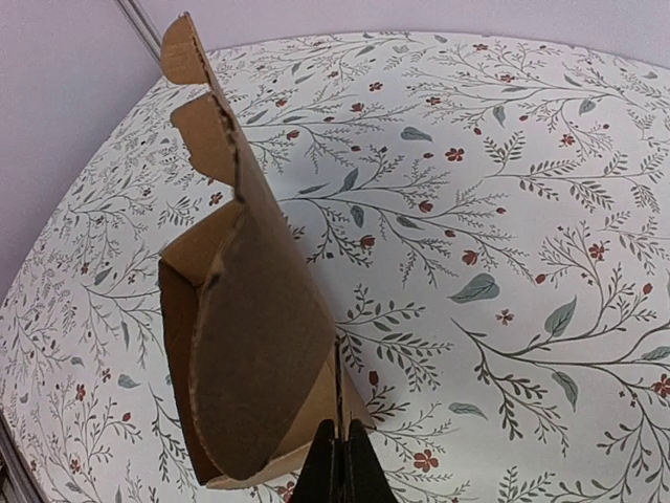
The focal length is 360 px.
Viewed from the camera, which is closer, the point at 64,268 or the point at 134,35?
the point at 64,268

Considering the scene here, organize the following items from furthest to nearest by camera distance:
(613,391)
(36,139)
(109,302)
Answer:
1. (36,139)
2. (109,302)
3. (613,391)

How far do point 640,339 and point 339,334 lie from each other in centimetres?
20.7

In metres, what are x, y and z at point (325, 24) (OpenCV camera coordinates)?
(-0.017, -0.345, 0.476)

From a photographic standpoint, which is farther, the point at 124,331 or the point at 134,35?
the point at 134,35

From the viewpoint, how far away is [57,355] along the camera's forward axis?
12.38 inches

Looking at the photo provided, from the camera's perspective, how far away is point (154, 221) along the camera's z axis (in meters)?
0.37

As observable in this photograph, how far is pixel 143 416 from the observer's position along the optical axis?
0.25 meters

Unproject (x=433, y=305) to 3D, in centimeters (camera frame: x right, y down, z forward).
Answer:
(6.5, 3.7, 22.9)

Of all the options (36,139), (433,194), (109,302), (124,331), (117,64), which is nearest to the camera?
(433,194)

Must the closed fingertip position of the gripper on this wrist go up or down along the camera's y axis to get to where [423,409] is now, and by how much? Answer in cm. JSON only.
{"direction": "down", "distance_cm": 4.4}

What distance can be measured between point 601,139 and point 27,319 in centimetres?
71.7

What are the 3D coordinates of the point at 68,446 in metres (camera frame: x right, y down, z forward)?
(-0.268, 0.198, 0.249)

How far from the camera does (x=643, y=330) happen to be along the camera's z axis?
170mm

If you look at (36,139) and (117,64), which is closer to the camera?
(36,139)

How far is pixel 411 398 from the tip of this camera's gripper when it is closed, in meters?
0.12

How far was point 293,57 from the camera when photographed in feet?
1.54

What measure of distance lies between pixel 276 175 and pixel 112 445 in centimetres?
29.9

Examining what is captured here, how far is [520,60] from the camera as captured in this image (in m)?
0.33

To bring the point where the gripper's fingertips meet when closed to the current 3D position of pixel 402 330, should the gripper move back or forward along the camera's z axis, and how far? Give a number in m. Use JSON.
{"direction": "forward", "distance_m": 0.134}

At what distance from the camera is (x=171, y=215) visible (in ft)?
1.19

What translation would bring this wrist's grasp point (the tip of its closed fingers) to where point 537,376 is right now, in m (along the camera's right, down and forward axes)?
(0.121, 0.025, 0.091)

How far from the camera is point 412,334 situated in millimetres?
223

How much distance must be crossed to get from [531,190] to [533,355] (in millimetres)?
130

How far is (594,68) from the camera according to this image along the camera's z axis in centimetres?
29.6

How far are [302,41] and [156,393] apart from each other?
1.681ft

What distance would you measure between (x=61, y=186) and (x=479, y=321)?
71.2 cm
